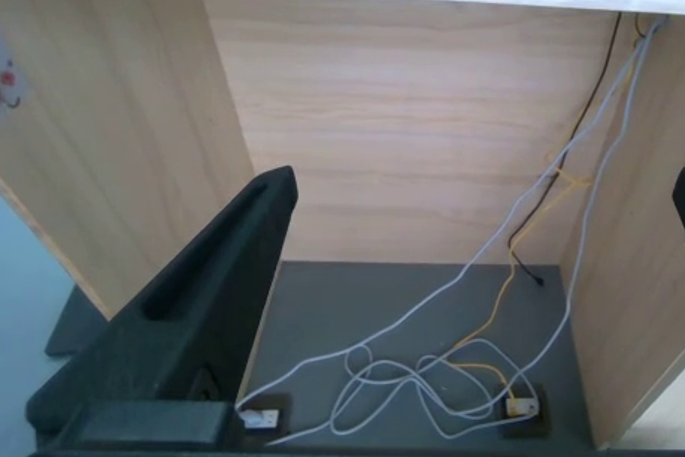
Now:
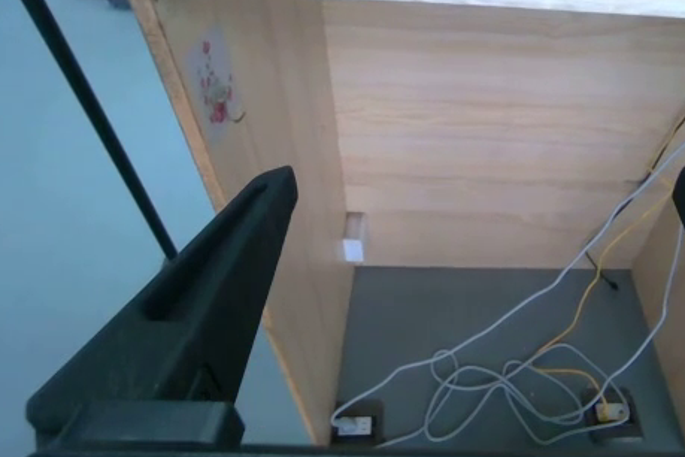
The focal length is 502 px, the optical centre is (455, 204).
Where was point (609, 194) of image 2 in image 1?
[524, 189]
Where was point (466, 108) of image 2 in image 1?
[363, 101]
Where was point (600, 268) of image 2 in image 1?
[528, 264]
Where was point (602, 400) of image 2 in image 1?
[509, 395]
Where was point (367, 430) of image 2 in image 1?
[273, 423]
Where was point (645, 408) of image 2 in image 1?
[556, 403]
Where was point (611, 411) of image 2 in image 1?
[520, 406]
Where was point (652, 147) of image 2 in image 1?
[558, 141]
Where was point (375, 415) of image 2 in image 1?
[282, 408]
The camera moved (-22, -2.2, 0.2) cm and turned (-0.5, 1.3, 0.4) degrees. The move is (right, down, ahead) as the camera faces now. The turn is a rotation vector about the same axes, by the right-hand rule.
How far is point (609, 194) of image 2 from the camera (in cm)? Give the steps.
Match in image 1: (524, 189)
Lens distortion: small
Without the rotation = (524, 189) rotated by (0.5, -1.3, -0.4) degrees = (512, 184)
Shift in x = 512 − 609 = -97 px
Pixels from centre = 512 − 455 = 57 px
Depth = (focal length × move right − pixels from centre × move ahead) ÷ shift = (502 × (-22) − 57 × 0.2) ÷ (-97) = (-11044 − 11.4) ÷ (-97) = -11055.4 ÷ (-97) = 114.0 cm
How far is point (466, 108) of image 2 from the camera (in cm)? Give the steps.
Match in image 1: (363, 101)
Lens distortion: small
Without the rotation = (363, 101) rotated by (0.5, -1.3, -0.4) degrees = (350, 97)
Shift in x = 350 − 466 = -116 px
Pixels from centre = 350 − 455 = -105 px
Depth = (focal length × move right − pixels from centre × move ahead) ÷ shift = (502 × (-22) − (-105) × 0.2) ÷ (-116) = (-11044 − (-21)) ÷ (-116) = -11023 ÷ (-116) = 95.0 cm
